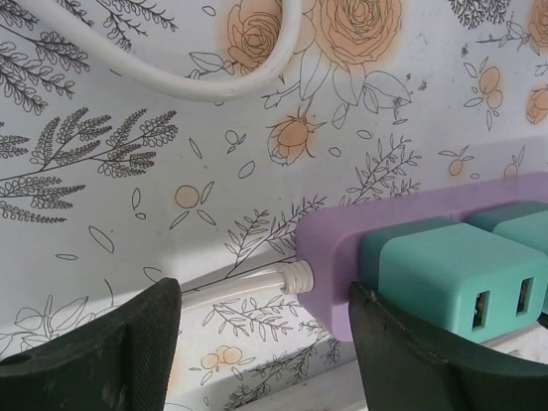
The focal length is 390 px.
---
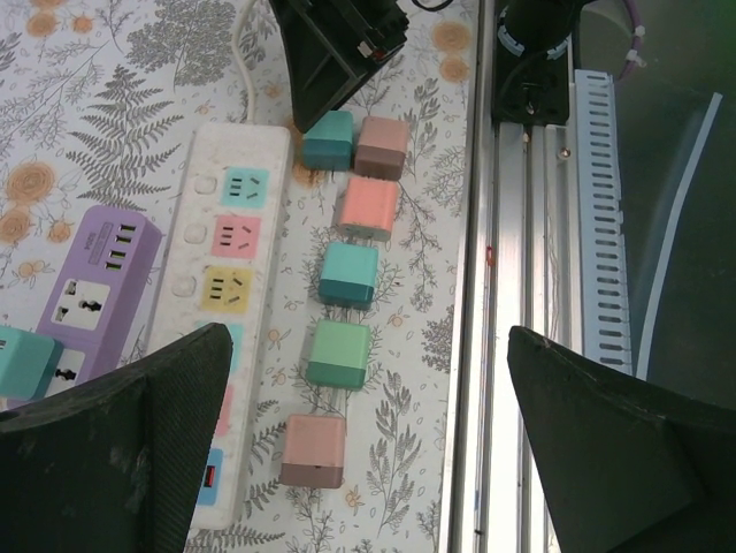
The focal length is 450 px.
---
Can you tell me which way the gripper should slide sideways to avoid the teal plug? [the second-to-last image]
Left
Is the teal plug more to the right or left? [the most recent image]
Left
